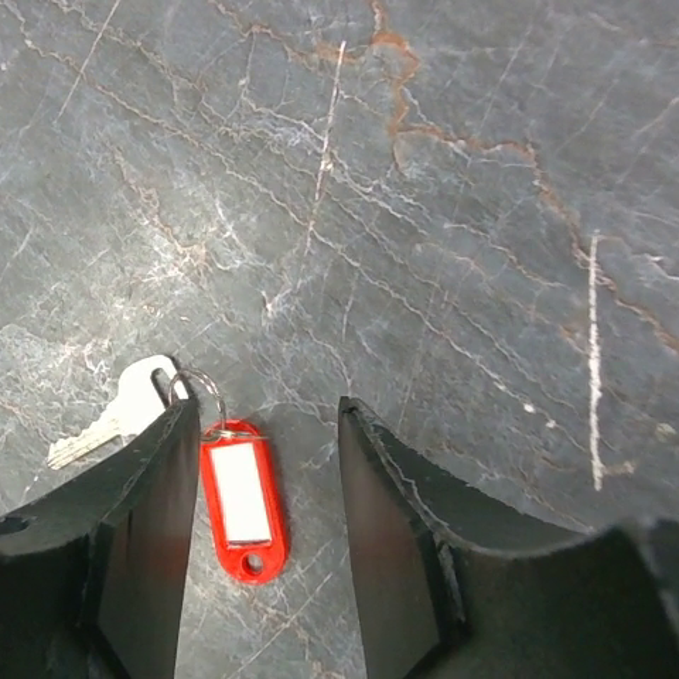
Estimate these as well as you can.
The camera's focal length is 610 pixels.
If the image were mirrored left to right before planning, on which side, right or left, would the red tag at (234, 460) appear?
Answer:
right
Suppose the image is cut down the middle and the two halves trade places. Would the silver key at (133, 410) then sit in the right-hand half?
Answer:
yes
